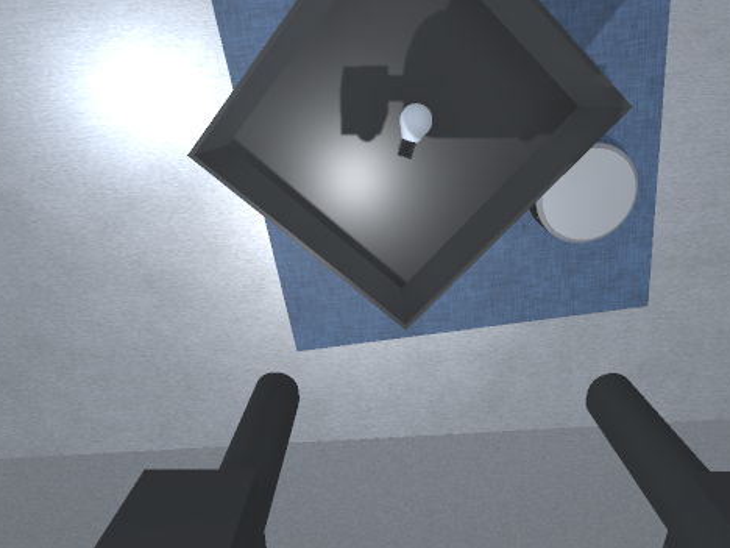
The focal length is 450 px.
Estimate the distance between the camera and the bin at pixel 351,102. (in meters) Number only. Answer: 0.382
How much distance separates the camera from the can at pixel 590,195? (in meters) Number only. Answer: 0.372
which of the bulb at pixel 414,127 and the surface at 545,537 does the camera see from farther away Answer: surface at 545,537
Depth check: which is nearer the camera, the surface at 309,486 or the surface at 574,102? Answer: surface at 574,102
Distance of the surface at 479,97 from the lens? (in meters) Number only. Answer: 0.377
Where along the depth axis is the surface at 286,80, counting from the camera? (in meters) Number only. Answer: 0.377
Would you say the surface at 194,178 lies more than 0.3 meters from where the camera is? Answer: Yes
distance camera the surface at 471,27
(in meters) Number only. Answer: 0.359
